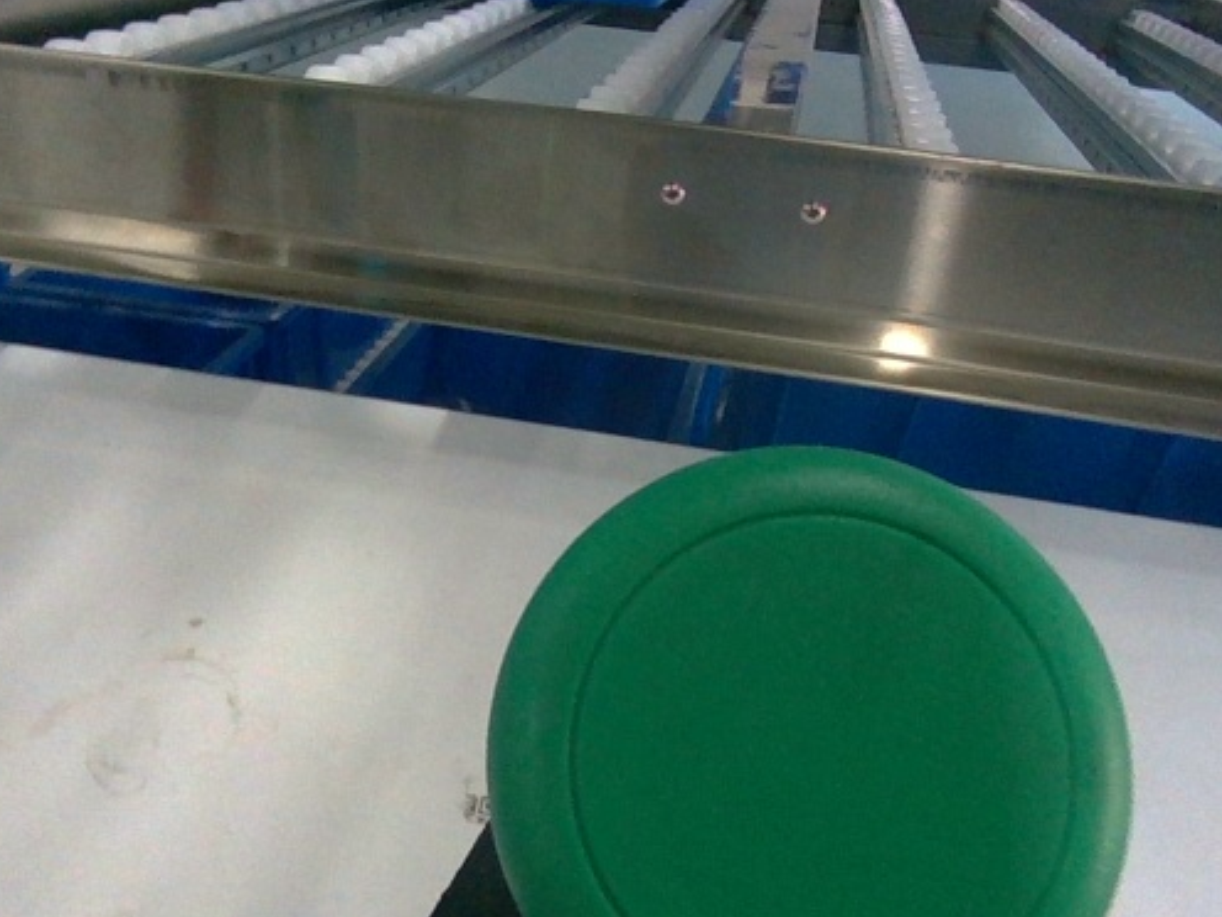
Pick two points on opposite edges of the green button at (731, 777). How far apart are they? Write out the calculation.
True size: about 4.1 cm
Edges: (490, 790), (1130, 758)
Size in pixels = sqrt((1130 - 490)^2 + (790 - 758)^2) = 641 px
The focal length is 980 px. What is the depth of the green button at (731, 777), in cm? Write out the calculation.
Depth = focal length * true size / size in pixels = 980 * 4.1 / 641 = 6.3 cm
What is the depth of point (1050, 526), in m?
0.488
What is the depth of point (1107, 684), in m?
0.064
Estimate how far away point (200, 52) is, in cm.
63.5
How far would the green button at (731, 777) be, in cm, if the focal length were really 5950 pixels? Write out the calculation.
Depth = focal length * true size / size in pixels = 5950 * 4.1 / 641 = 38.1 cm
